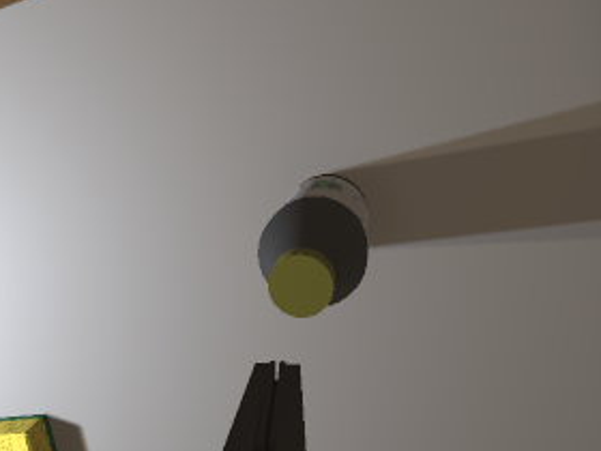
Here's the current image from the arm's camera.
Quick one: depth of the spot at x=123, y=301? 464 millimeters
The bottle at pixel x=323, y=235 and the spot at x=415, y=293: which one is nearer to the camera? The bottle at pixel x=323, y=235
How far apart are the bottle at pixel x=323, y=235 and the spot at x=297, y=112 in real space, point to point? 163 millimeters
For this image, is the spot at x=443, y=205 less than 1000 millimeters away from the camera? Yes
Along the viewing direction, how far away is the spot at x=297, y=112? 416 millimeters
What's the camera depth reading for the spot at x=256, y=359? 461 millimeters
